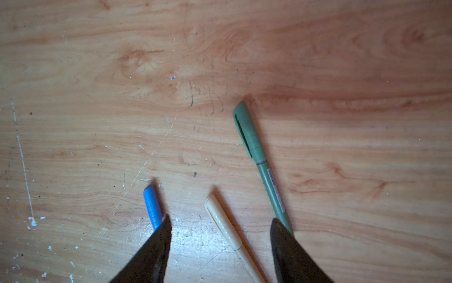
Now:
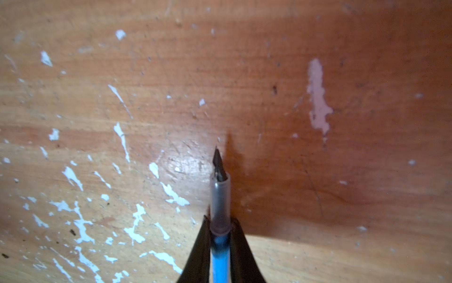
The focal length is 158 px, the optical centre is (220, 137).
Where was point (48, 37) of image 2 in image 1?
[52, 241]
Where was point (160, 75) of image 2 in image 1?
[87, 261]
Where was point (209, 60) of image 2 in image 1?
[102, 260]
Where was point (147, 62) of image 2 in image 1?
[84, 256]
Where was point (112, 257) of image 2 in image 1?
out of view
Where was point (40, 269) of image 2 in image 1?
out of view
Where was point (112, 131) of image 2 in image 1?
[68, 277]
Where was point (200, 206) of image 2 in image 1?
out of view
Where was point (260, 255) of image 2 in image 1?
out of view
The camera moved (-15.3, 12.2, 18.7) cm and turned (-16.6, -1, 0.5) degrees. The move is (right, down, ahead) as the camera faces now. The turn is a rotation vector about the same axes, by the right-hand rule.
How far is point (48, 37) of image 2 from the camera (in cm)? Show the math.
Match in image 1: (52, 241)
Lens distortion: small, but non-square pixels can throw off triangulation
Estimated depth: about 8.2 cm
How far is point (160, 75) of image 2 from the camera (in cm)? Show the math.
Match in image 1: (87, 261)
Lens distortion: small, but non-square pixels can throw off triangulation
Estimated depth: about 7.5 cm
